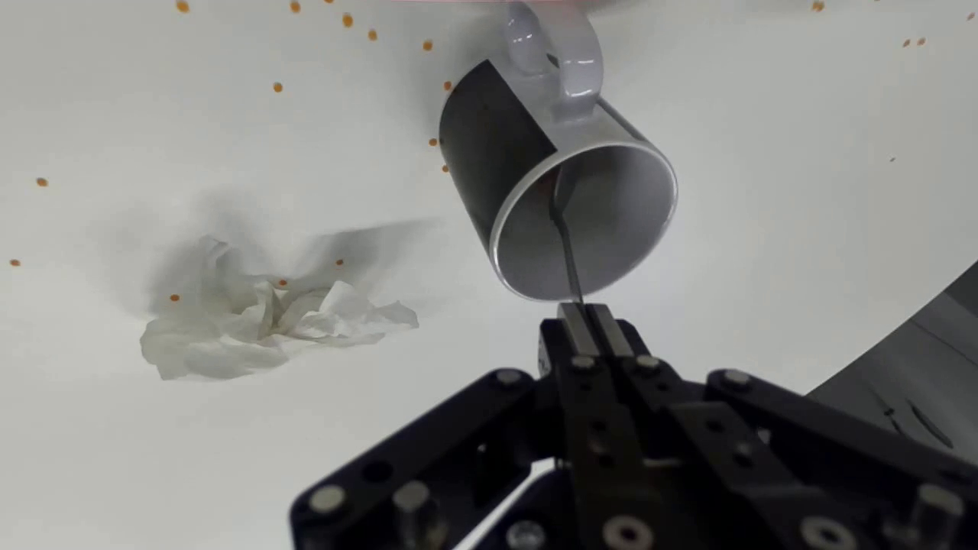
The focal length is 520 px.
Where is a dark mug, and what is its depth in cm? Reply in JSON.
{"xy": [531, 128], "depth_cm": 21.2}
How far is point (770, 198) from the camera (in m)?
0.414
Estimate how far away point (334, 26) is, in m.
0.233
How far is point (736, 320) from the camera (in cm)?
53.0
